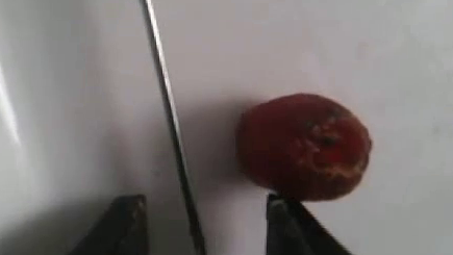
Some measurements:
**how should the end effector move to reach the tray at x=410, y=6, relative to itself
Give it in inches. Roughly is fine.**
right: 2; up: 2; forward: 1

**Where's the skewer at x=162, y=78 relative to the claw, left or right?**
left

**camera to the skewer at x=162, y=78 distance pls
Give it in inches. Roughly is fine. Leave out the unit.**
5

